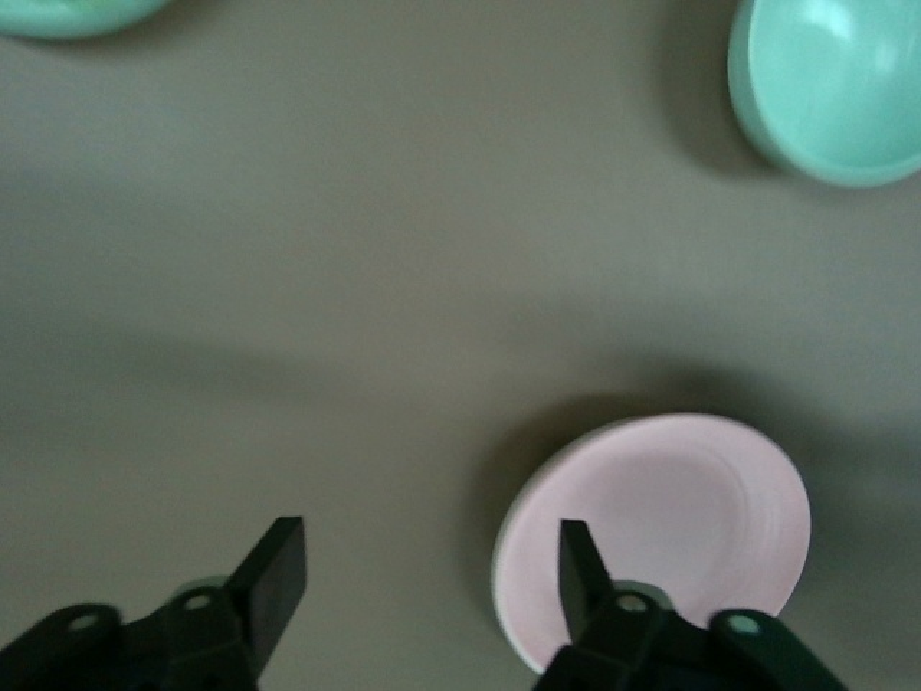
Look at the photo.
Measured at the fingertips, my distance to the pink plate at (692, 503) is 229 mm.
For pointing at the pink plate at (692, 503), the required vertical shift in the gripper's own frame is down.
